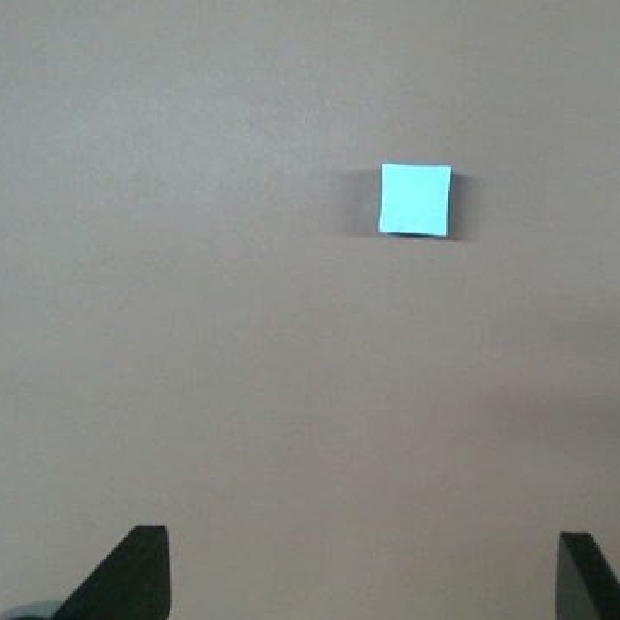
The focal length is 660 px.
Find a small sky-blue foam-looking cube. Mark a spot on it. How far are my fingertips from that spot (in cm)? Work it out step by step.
Where the fingertips would meet: at (364, 570), depth ≈ 16.4 cm
Small sky-blue foam-looking cube: at (413, 189), depth ≈ 57.3 cm
Ahead = object depth - fingertip depth = 57.3 - 16.4 = 40.9 cm
Right of the fingertips ≈ 1.7 cm
Down from the fingertips ≈ -17.6 cm
Total distance = √(ahead² + right² + down²) = √(40.9² + 1.7² + (-17.6)²) = 44.6 cm
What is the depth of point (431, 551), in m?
0.683
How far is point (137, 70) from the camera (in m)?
0.620
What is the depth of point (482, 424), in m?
0.661
